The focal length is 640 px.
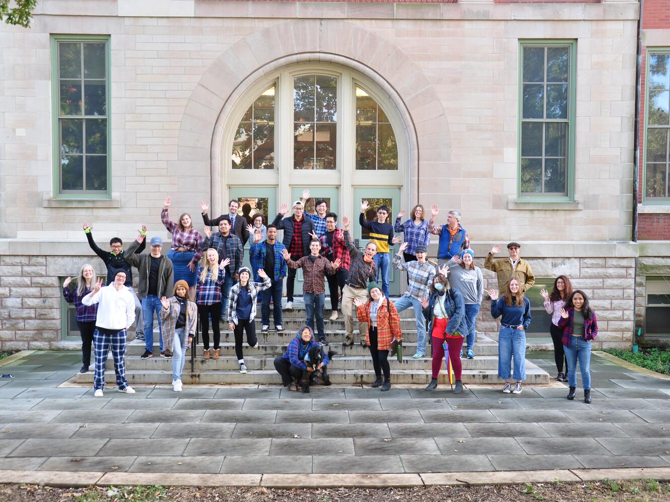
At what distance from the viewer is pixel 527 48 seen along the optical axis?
1408 cm

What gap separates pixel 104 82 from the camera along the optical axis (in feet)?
45.0

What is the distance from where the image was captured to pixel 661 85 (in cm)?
1420

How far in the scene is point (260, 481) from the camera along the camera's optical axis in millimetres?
6747

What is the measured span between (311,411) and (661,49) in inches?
439

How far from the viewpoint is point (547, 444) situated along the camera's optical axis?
7.97 meters

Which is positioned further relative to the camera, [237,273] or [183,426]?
[237,273]

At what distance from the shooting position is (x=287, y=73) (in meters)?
14.3

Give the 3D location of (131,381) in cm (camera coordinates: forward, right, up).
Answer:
(1079, -342, -221)

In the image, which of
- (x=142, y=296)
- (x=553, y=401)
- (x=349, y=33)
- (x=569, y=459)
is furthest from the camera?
(x=349, y=33)

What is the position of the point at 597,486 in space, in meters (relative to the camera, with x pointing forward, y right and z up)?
(6.74, 2.75, -2.46)

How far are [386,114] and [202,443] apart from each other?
29.5ft

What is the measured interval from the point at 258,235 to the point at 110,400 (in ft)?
13.6

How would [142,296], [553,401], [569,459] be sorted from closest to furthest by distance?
[569,459], [553,401], [142,296]

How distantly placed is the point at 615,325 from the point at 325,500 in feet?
32.4

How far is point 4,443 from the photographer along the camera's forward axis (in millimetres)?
7840

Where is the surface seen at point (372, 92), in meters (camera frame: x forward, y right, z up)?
(14.40, 0.84, 3.56)

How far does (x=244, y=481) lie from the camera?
675 centimetres

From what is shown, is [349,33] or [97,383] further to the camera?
[349,33]

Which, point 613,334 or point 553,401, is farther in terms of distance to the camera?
point 613,334

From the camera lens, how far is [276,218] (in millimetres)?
12600

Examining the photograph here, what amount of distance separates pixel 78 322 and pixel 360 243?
6.21 metres

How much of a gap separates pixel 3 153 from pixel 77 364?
15.8 ft
